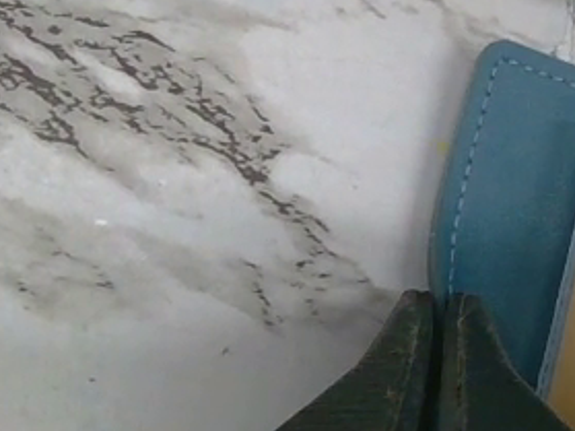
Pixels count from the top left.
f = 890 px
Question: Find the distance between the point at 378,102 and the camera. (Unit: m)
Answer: Looks like 0.155 meters.

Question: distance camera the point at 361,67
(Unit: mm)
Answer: 155 millimeters from the camera.

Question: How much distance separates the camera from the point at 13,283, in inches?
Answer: Estimated at 5.9 inches.

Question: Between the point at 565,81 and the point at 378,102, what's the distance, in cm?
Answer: They're about 3.3 centimeters apart.

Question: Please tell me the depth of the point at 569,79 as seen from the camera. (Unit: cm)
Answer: 14.9 centimeters.

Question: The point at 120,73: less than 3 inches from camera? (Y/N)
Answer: N

